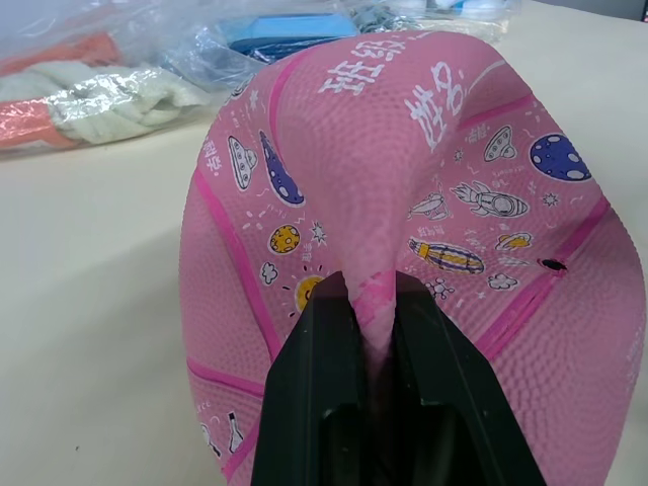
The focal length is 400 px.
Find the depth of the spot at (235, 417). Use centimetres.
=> 10.7 cm
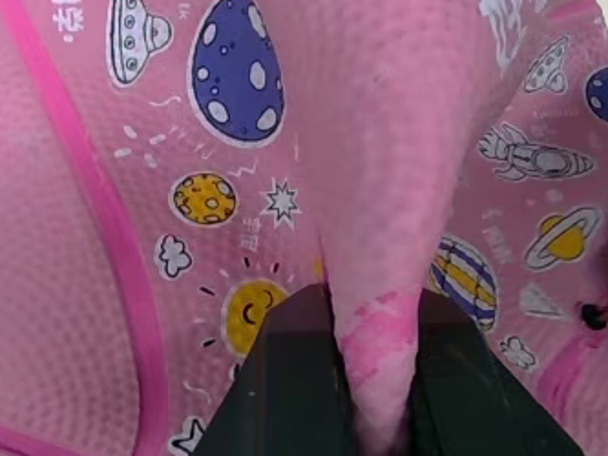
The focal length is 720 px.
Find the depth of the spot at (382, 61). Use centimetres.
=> 7.5 cm
